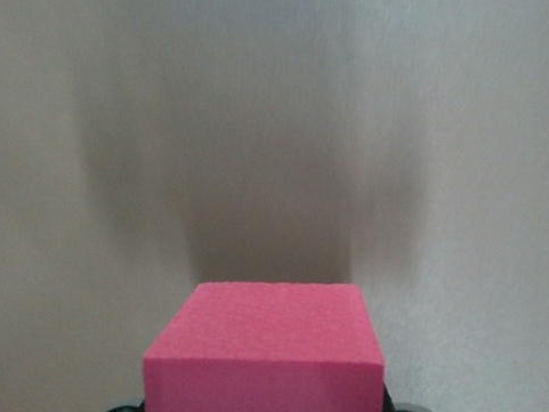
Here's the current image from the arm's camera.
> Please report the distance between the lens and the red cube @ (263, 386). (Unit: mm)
about 105 millimeters
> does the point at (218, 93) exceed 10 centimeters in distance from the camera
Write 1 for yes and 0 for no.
1
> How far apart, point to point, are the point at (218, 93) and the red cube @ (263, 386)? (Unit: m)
about 0.126 meters
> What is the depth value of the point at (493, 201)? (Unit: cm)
about 17.6 centimeters
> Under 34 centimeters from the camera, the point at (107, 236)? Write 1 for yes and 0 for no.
1
